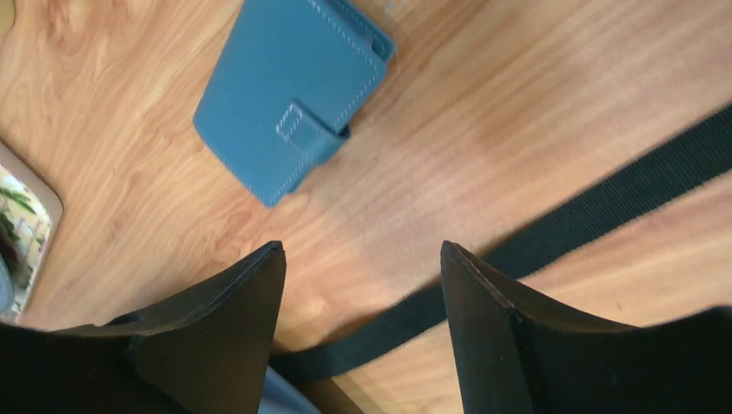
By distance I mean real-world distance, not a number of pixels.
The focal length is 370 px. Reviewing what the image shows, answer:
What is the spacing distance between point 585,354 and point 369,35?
148mm

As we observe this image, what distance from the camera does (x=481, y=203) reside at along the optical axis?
19.1 centimetres

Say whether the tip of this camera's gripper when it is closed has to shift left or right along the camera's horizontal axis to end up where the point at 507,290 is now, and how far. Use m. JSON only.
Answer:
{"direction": "right", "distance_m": 0.042}

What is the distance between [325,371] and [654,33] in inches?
11.34

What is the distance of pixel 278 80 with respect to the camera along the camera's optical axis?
175mm

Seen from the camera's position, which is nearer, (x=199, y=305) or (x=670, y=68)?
(x=199, y=305)

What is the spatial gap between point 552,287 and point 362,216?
0.111 m

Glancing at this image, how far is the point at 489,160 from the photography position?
0.590 ft

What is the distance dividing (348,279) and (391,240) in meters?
0.048

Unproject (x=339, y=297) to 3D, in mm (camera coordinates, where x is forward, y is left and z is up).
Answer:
(258, 16, -64)

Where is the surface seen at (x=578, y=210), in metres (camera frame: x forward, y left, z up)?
(0.173, -0.102, -0.002)

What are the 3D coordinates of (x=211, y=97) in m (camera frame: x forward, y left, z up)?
(0.197, 0.081, 0.058)

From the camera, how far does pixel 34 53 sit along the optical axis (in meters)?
0.259

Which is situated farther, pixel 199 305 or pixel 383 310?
pixel 383 310

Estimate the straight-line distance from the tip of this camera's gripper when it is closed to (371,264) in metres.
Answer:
0.089

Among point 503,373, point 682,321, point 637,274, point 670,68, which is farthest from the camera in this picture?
point 637,274

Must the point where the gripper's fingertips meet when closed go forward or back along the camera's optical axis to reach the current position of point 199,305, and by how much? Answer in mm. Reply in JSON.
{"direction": "back", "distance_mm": 67}

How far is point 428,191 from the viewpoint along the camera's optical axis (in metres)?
0.198

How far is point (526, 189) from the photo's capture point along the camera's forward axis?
7.06 inches

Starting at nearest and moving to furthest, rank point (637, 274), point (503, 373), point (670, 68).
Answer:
point (503, 373) → point (670, 68) → point (637, 274)

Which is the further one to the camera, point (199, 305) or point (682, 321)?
point (199, 305)

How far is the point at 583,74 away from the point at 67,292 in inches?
20.27

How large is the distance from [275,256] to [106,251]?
11.55 inches

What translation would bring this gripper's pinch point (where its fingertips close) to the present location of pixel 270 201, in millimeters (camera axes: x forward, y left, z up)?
(58, 45, 20)

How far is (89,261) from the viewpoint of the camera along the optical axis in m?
0.362

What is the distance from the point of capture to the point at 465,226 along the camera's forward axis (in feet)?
0.656

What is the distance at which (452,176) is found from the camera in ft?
0.623
